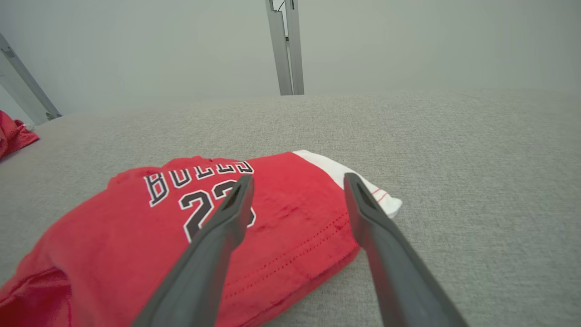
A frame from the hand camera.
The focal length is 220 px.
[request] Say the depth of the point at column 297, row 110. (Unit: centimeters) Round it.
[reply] around 32 cm
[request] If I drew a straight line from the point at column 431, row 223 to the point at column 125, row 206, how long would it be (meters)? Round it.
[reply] around 0.19 m
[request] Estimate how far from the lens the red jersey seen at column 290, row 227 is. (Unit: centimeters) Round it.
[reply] around 12 cm
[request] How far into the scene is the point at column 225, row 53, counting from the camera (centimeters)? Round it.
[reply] around 65 cm
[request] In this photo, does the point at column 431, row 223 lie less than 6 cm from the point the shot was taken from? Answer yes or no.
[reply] no
